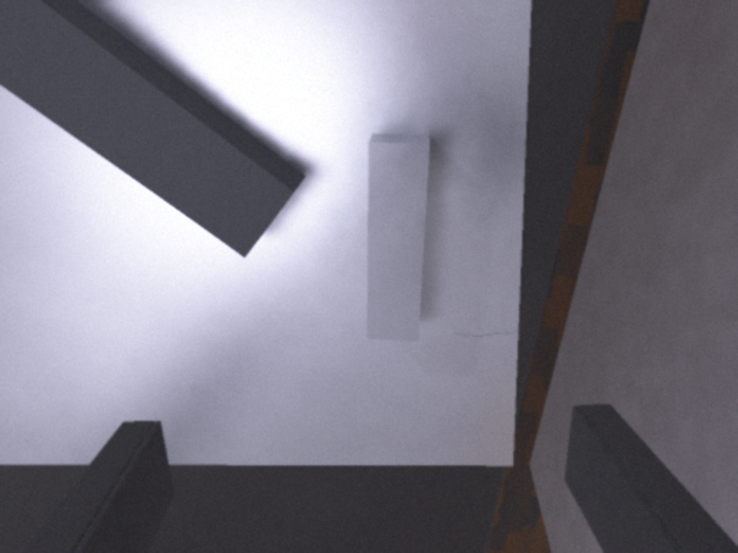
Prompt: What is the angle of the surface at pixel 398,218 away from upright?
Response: 90°

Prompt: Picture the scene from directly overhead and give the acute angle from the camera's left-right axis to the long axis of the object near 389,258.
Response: 90°

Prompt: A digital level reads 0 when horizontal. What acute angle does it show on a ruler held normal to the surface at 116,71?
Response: 90°

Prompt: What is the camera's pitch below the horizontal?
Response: 64°

